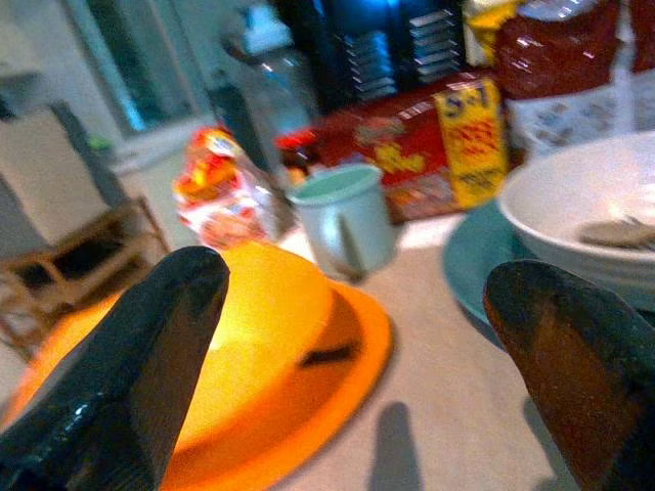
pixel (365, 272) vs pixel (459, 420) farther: pixel (365, 272)
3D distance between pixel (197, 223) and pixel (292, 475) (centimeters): 32
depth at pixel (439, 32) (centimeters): 52
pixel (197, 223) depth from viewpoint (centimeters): 46
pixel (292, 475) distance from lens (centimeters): 20
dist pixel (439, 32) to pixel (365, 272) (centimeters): 36
